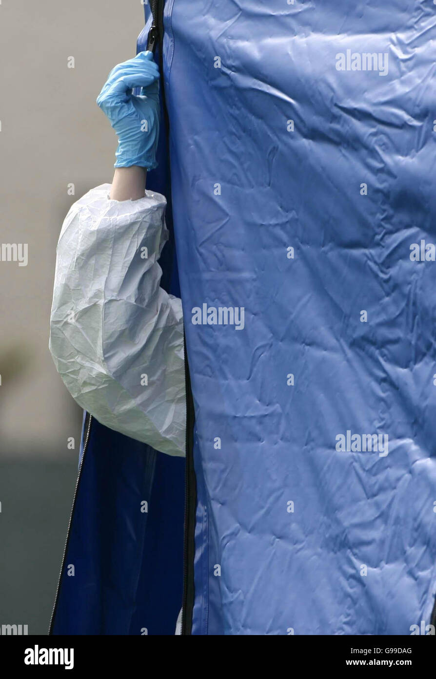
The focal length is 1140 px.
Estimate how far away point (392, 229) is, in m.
1.060
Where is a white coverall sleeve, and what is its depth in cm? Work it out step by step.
Location: (119, 318)
Edge pixels: (96, 188), (141, 440)
Size in the image = √((141 - 96)² + (440 - 188)²) = 256 px
Actual size ≈ 28.3 cm
Depth = focal length × actual size / size in the image = 1140 × 28.3 / 256 = 126.0 cm
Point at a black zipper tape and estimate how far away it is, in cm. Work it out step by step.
Location: (188, 507)
Edge pixels: (184, 338), (188, 633)
Size in the image = √((188 - 184)² + (633 - 338)²) = 295 px
Actual size ≈ 31.7 cm
Depth = focal length × actual size / size in the image = 1140 × 31.7 / 295 = 122.5 cm
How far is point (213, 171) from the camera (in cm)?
118.0
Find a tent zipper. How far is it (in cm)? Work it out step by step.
Location: (70, 520)
Edge pixels: (50, 633), (91, 414)
Size in the image = √((91 - 50)² + (633 - 414)²) = 223 px
Actual size ≈ 27.0 cm
Depth = focal length × actual size / size in the image = 1140 × 27.0 / 223 = 138.0 cm
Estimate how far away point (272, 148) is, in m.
1.138
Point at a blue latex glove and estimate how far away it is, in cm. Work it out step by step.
Location: (133, 110)
Edge pixels: (132, 60), (136, 164)
Size in the image = √((136 - 132)² + (164 - 60)²) = 104 px
Actual size ≈ 11.4 cm
Depth = focal length × actual size / size in the image = 1140 × 11.4 / 104 = 125.0 cm
